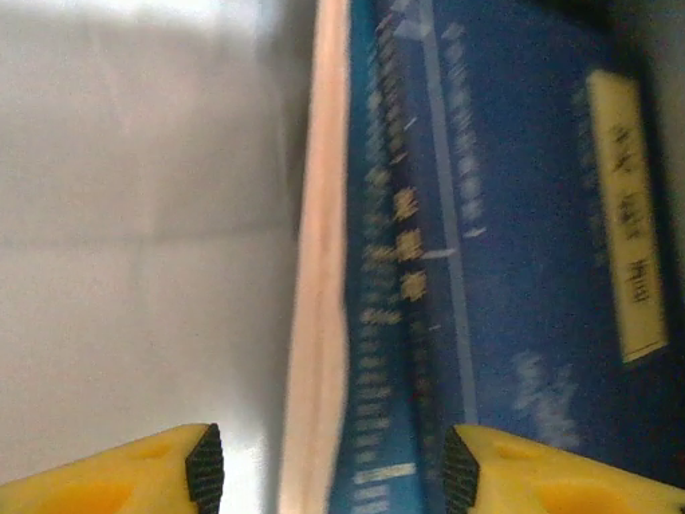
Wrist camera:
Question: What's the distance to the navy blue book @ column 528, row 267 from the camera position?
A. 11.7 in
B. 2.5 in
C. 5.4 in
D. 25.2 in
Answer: C

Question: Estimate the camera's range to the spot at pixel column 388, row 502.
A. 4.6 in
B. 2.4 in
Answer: A

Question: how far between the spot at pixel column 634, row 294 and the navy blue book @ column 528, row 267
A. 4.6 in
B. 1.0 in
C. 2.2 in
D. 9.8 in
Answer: C

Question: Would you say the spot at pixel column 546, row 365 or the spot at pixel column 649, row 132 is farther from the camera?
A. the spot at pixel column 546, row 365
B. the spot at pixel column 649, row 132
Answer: B

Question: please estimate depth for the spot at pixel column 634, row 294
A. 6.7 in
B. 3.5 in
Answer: A

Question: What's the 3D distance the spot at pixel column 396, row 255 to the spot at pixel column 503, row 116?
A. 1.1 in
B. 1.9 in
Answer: B

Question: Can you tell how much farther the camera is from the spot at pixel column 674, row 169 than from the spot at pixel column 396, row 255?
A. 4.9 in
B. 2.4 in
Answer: B

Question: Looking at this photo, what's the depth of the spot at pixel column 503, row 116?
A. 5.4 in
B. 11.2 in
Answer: A

